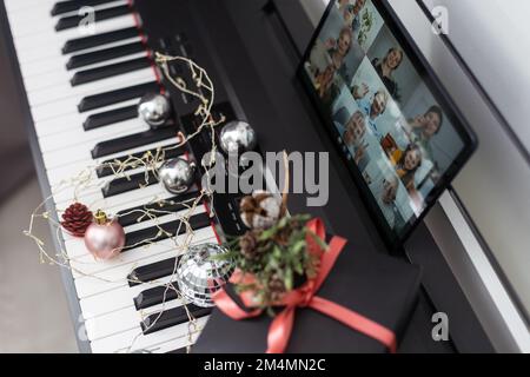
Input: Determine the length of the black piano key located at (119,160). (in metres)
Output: 0.096 metres
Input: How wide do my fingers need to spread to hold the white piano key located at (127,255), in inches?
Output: 1.1 inches
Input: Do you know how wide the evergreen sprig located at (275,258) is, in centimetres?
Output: 7.6 centimetres
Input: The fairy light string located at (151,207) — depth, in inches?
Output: 45.8 inches
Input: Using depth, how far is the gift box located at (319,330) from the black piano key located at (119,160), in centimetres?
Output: 35.2 centimetres
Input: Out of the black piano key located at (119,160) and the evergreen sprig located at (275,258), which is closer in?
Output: The evergreen sprig
